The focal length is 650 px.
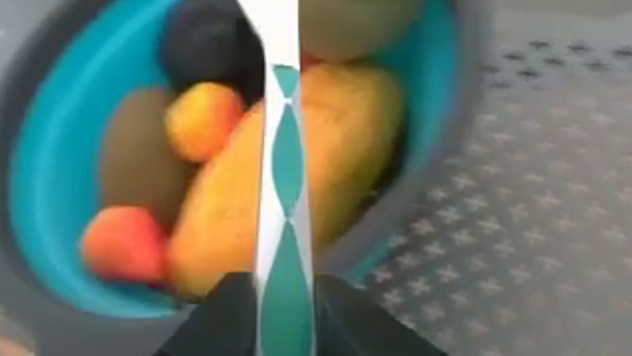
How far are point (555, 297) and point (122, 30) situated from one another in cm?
21.5

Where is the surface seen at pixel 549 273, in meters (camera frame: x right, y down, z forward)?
(0.081, 0.034, 0.240)

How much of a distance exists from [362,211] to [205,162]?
6.4cm

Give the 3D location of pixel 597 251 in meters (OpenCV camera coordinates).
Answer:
(0.097, 0.026, 0.239)

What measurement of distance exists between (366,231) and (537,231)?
91 millimetres

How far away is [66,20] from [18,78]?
3.5 cm

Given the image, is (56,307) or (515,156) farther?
(515,156)

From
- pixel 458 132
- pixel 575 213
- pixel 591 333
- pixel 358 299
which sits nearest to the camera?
pixel 358 299

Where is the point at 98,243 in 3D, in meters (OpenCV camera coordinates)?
(-0.081, 0.024, 0.231)

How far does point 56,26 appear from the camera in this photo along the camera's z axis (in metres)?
0.280

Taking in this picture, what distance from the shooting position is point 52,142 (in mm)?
273

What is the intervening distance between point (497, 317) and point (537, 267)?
0.023 meters

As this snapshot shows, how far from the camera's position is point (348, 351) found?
79mm

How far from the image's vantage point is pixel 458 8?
0.209m

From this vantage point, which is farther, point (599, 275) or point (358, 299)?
point (599, 275)

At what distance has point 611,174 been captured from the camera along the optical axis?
25.2 centimetres

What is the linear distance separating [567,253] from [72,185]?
0.197 metres

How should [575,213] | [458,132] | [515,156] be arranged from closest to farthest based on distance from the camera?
[458,132] → [575,213] → [515,156]

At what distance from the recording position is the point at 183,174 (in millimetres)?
252

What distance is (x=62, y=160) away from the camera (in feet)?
0.895

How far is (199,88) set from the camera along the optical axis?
250 millimetres

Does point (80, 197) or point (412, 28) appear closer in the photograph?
point (412, 28)

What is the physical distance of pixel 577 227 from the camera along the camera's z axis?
24.6cm
